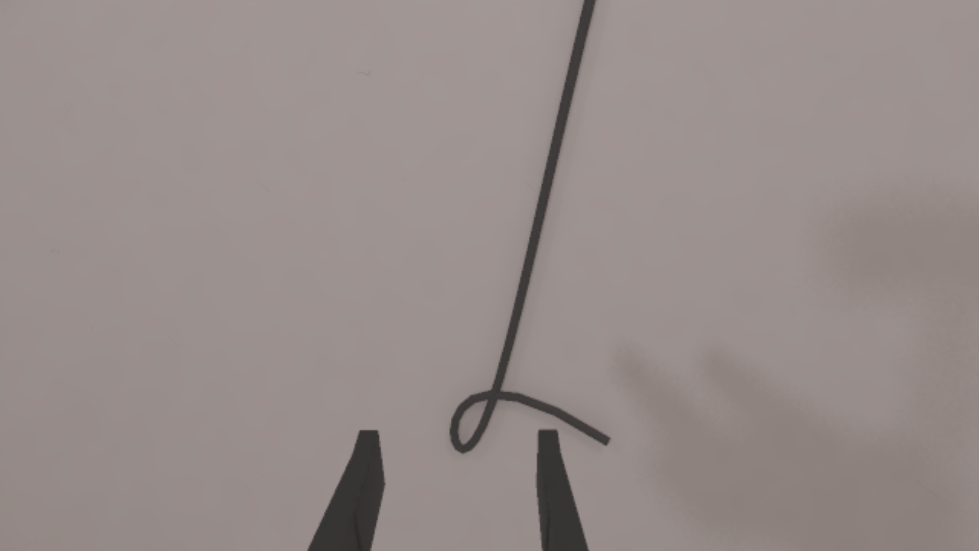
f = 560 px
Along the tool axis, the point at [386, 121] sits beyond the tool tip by 27.5 centimeters.
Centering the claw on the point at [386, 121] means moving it 6.4 centimeters to the left and 3.7 centimeters up.
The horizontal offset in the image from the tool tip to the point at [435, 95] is 2.9 centimeters to the left.
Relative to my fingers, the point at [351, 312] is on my left.
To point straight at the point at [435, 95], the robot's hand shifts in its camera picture up.
